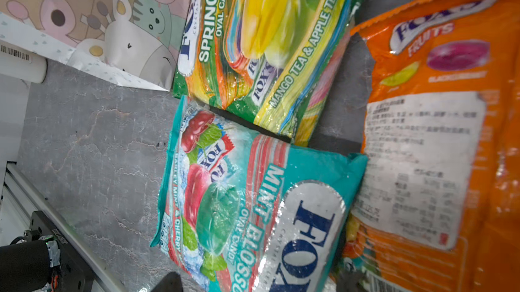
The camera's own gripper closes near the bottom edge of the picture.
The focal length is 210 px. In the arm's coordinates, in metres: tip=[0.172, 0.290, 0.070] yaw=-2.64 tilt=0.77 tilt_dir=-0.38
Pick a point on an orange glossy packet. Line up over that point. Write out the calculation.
Orange glossy packet: at (444, 44)
Spot straight below the gripper: (272, 270)
Error right in the image ~ 0.076 m
Error up in the image ~ 0.094 m
Image right, in the arm's axes = (cos(yaw), sin(yaw)) = (cos(-2.64), sin(-2.64)) = (-0.877, -0.481)
Image up, in the arm's axes = (-sin(yaw), cos(yaw)) = (0.481, -0.877)
Move = error right * image right + error up * image up = 0.076 * (-0.877, -0.481) + 0.094 * (0.481, -0.877) = (-0.021, -0.119) m
Target = tip + move = (0.172, 0.290) + (-0.021, -0.119) = (0.151, 0.171) m
Length of the move = sqrt((-0.021)**2 + (-0.119)**2) = 0.121 m
Lined up before moving (within 0.02 m)? 0.121 >= 0.02, so no
